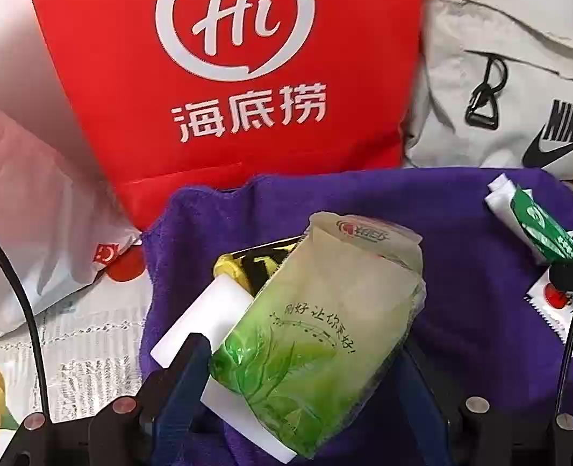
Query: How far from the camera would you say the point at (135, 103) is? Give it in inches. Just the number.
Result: 7.0
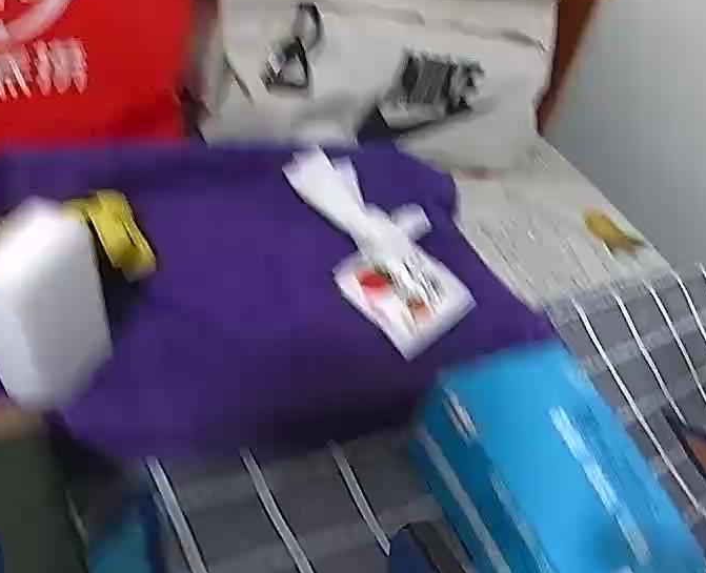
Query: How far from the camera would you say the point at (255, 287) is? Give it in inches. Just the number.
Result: 14.5
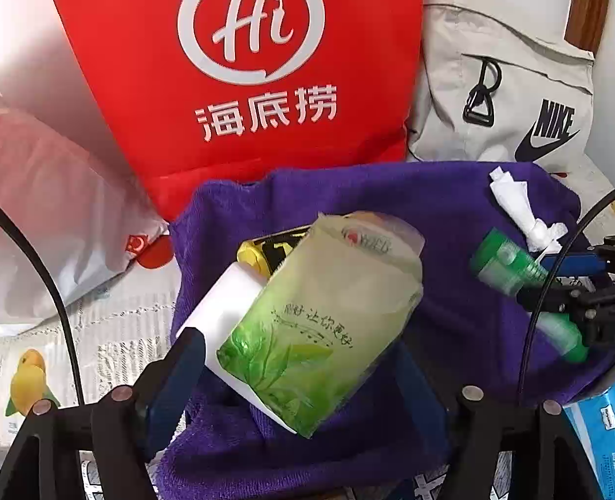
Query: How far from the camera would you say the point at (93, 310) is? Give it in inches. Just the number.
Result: 8.0
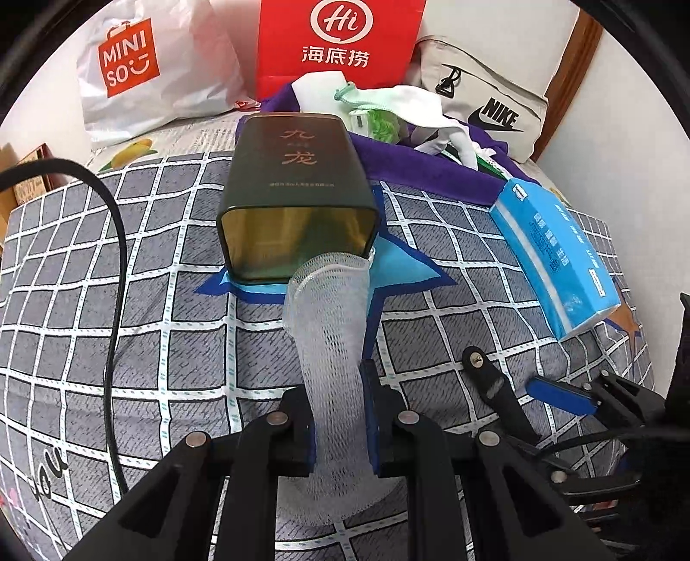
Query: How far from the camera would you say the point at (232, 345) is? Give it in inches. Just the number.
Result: 5.1
